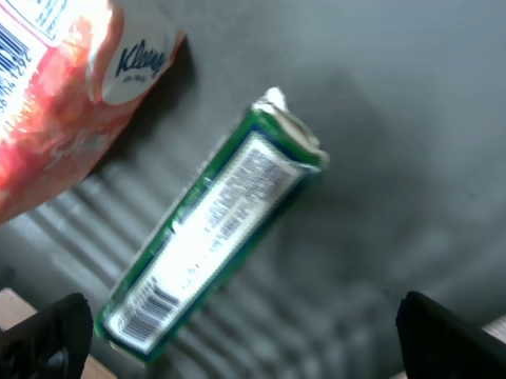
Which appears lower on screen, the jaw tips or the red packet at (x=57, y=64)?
the jaw tips
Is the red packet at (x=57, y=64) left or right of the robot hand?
left
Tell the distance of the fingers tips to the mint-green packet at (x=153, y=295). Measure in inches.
around 1.2 in
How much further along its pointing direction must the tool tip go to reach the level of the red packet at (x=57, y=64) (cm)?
around 0.5 cm
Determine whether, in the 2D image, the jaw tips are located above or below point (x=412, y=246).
below
